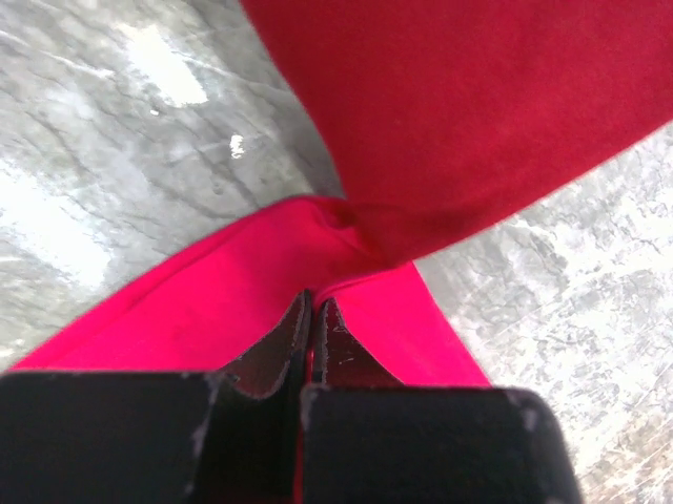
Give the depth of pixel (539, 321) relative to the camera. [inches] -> About 10.1 in
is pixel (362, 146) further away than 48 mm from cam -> Yes
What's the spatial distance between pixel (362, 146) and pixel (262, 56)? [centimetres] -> About 8.0 cm
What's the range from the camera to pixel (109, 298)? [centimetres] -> About 17.3 cm
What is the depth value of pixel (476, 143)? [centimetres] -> About 11.8 cm
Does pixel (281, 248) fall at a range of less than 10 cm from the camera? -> No
